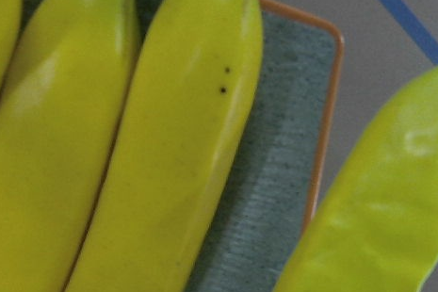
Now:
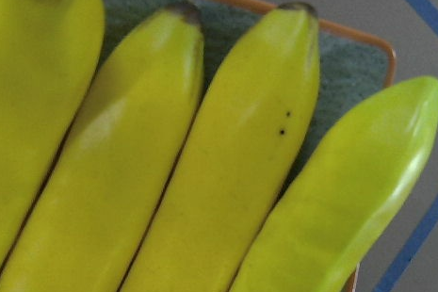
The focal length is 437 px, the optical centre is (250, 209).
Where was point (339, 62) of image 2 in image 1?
[285, 44]
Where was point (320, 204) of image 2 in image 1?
moved
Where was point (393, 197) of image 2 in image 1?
moved
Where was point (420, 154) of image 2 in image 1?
moved
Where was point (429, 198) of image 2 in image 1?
hidden
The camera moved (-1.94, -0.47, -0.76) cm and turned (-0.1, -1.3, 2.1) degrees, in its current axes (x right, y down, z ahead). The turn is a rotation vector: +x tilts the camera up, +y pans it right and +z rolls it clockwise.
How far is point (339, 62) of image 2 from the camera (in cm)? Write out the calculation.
In image 1: (285, 44)
Lens distortion: small
With the camera's turn undone = (285, 44) rotated by (0.1, 1.3, -2.1) degrees = (289, 41)
Shift in x = 289 - 339 = -50 px
Pixels from centre = 289 - 250 = 39 px
Depth = (focal length * move right - pixels from centre * move ahead) / shift = (437 * (-1.94) - 39 * (-0.76)) / (-50) = (-847.78 - (-29.64)) / (-50) = -818.14 / (-50) = 16.4 cm
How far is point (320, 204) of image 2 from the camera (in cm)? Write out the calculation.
In image 1: it moved, so can't triangulate
Estimated depth: about 13.5 cm
